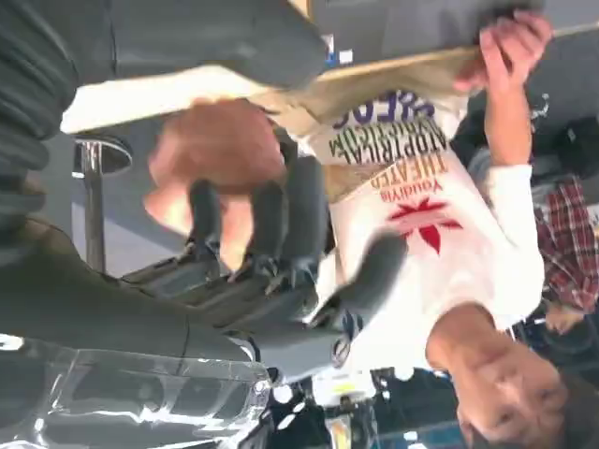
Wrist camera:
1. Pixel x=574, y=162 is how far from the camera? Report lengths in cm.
265.4cm
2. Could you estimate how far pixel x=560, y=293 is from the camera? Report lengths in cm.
204.0cm
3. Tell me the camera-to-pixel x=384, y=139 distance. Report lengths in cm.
82.3cm
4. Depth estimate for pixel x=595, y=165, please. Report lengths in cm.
258.0cm
